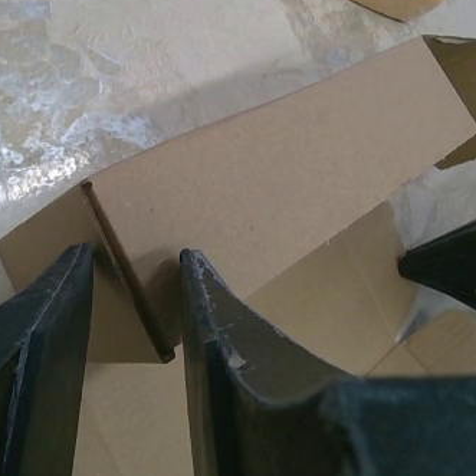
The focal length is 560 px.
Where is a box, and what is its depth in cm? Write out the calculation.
Location: (258, 187)
Endpoints: (221, 121), (307, 255)
Span in pixels = sqrt((307 - 221)^2 + (255 - 121)^2) = 159 px
Actual span ≈ 4.8 cm
Depth = focal length * actual span / span in pixels = 560 * 4.8 / 159 = 16.9 cm
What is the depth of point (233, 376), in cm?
6.9
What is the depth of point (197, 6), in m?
0.307
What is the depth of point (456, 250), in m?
0.295
